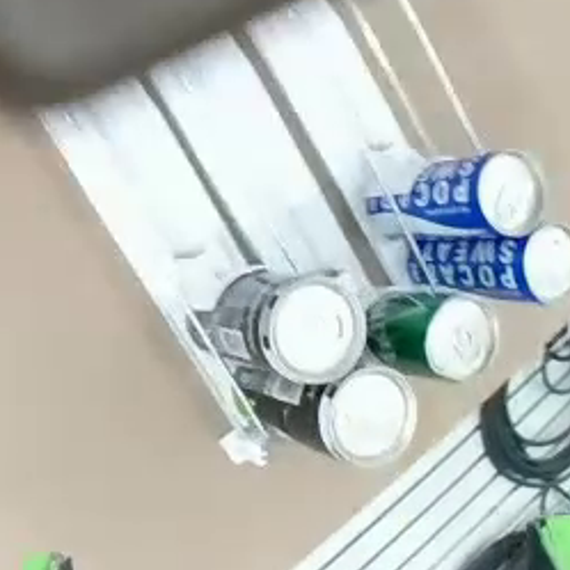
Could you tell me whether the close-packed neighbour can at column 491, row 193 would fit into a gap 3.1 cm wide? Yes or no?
no

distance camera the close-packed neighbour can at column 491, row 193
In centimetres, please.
46.9 cm.

